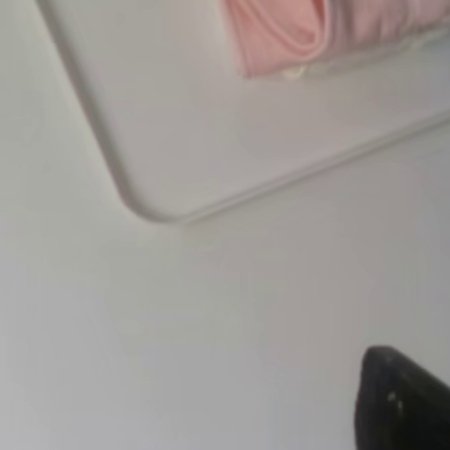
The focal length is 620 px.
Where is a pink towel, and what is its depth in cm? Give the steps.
Position in the image: (287, 22)
Edges: (231, 26), (440, 26)
Apparent size = 440 - 231 = 209 px
Actual size ≈ 12.3 cm
Depth = focal length * actual size / apparent size = 620 * 12.3 / 209 = 36.5 cm
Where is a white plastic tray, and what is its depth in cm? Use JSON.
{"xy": [197, 139], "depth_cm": 40.4}
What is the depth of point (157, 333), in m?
0.391
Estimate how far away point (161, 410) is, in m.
0.385
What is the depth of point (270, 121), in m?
0.405
